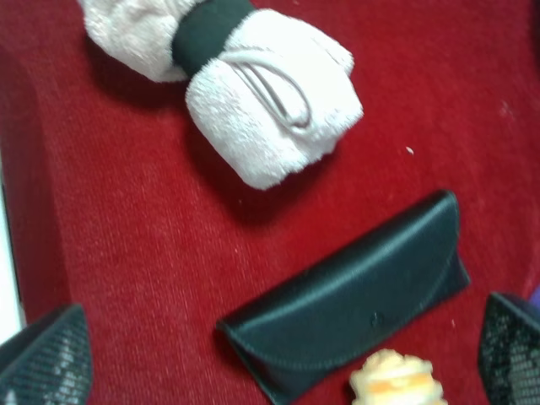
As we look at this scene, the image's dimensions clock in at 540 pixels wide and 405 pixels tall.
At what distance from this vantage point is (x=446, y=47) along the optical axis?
0.400 m

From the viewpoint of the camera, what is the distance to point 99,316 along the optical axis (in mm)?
340

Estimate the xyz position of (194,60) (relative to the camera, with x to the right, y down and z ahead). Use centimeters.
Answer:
(-4.6, -8.6, 31.1)

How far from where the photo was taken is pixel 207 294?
35.2cm

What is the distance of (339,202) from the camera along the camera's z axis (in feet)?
1.225

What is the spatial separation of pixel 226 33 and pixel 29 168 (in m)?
0.159

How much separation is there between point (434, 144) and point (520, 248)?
0.334ft

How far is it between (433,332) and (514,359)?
0.946 ft

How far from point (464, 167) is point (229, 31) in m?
0.207

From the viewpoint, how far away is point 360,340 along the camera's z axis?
337 mm

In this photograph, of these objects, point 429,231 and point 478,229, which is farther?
point 478,229

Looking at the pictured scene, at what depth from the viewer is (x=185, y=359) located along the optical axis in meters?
0.346

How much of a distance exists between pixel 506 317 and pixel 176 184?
0.278m

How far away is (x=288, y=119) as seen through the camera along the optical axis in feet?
0.945

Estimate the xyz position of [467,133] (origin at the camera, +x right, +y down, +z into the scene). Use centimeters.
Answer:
(14.9, -5.3, 39.5)

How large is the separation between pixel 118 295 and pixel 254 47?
18.3cm

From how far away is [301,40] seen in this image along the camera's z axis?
300mm

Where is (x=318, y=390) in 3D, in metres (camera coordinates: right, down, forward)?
(0.032, 0.129, 0.357)

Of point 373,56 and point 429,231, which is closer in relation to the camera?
point 429,231

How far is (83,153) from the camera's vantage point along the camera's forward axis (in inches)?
13.74
